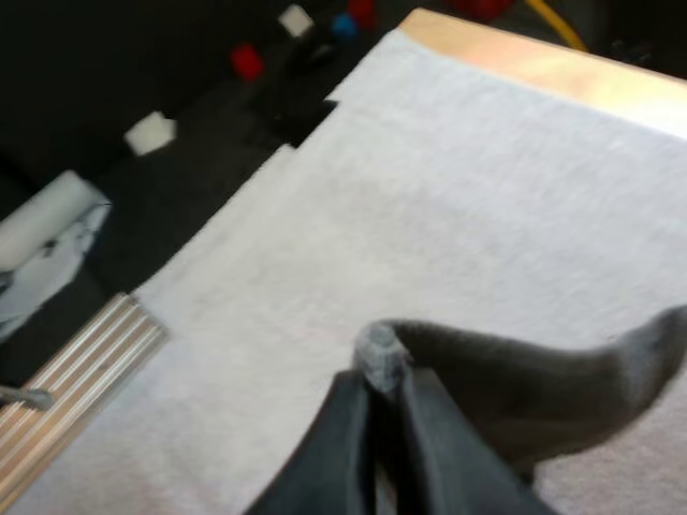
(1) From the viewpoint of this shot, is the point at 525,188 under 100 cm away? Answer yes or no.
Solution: Yes.
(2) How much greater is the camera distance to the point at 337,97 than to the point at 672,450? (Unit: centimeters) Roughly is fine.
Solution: About 30 cm.
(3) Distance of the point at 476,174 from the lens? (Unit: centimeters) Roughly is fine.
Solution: About 63 cm.
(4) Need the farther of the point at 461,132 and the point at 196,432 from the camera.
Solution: The point at 461,132.
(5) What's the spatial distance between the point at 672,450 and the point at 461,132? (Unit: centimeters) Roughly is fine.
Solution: About 35 cm.
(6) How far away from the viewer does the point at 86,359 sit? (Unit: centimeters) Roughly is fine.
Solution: About 62 cm.
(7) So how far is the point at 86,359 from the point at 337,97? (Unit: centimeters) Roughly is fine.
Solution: About 39 cm.
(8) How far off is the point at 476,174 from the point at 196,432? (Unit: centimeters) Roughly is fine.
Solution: About 35 cm.
